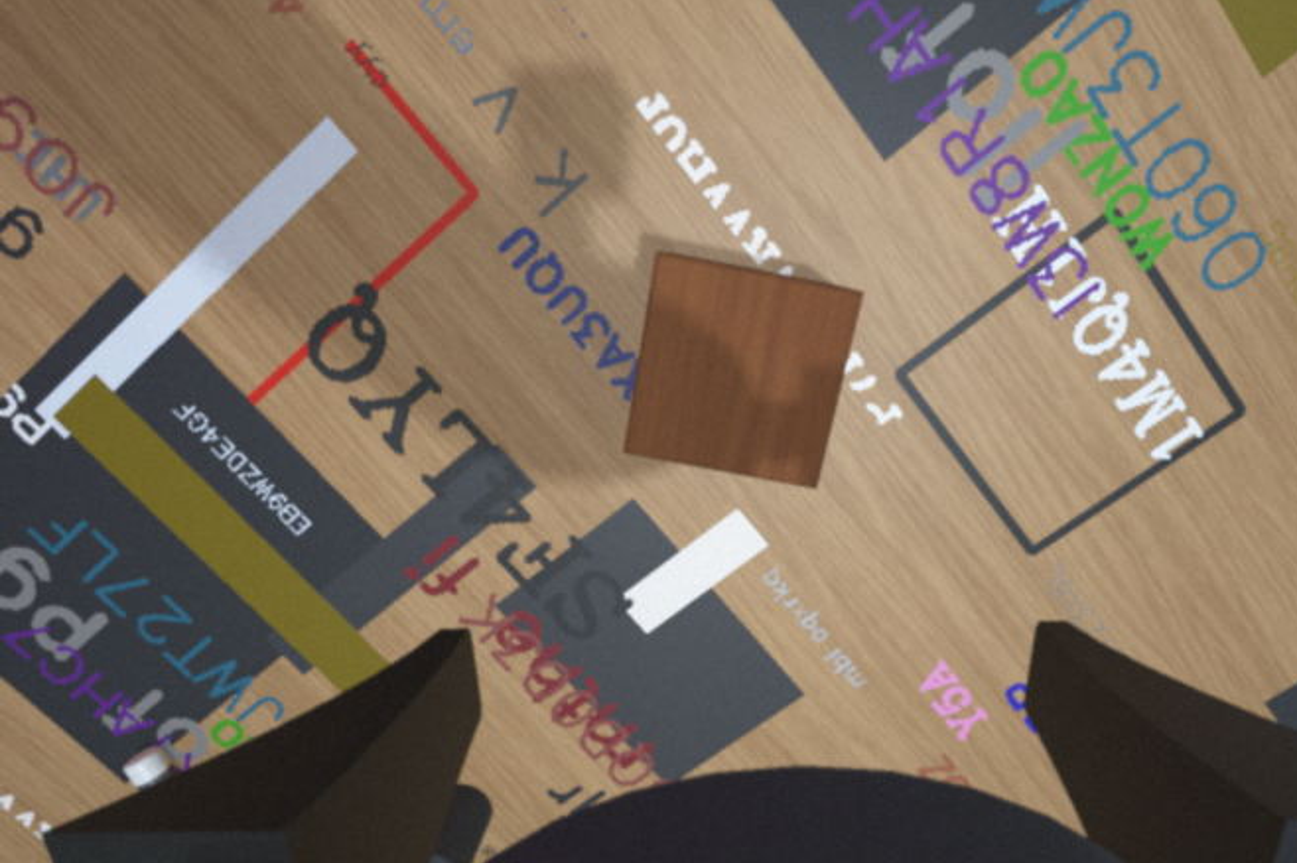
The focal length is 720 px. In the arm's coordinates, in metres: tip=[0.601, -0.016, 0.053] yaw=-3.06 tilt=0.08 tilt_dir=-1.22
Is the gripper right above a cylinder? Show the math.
Cylinder: at (456, 844)
Spot straight below the gripper: (740, 470)
Error right in the picture ≈ -0.108 m
Error up in the picture ≈ -0.155 m
Picture right, in the arm's axes = (cos(yaw), sin(yaw)) = (cos(-3.06), sin(-3.06)) = (-0.997, -0.082)
Picture up, in the arm's axes = (-sin(yaw), cos(yaw)) = (0.082, -0.997)
Move = error right × picture right + error up × picture up = -0.108 × (-0.997, -0.082) + (-0.155) × (0.082, -0.997) = (0.095, 0.163) m
Goal = tip + move = (0.601, -0.016) + (0.095, 0.163) = (0.696, 0.147) m
Length of the move = √(0.095² + 0.163²) = 0.189 m
Lined up (within 0.02 m)? 0.189 ≥ 0.02, so no
